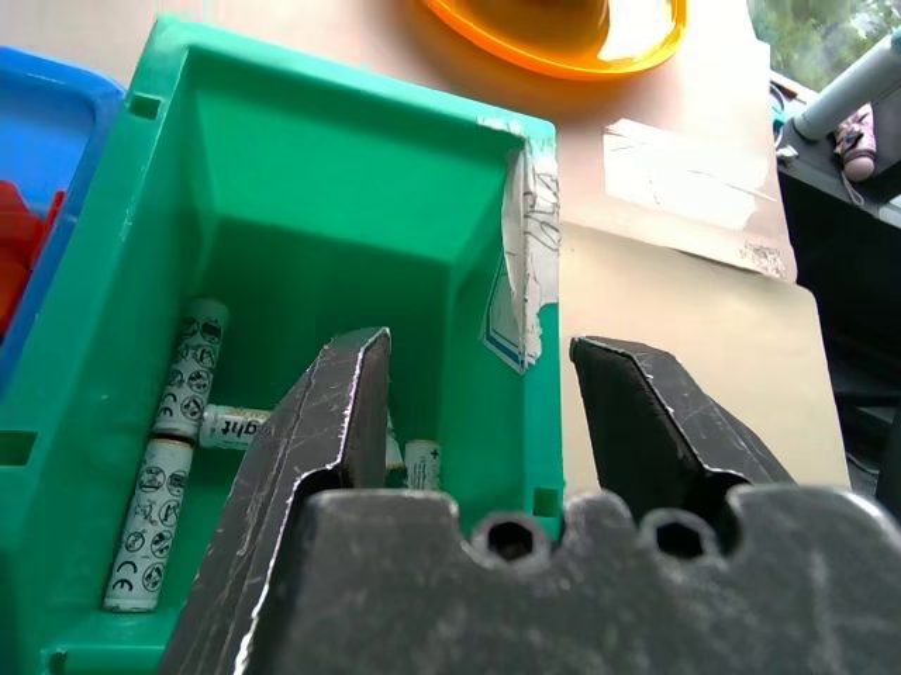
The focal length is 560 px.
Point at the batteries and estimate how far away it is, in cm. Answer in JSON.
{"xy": [171, 473], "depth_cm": 15.7}
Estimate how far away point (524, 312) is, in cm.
13.8
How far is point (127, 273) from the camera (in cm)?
12.6
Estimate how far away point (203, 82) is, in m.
0.15
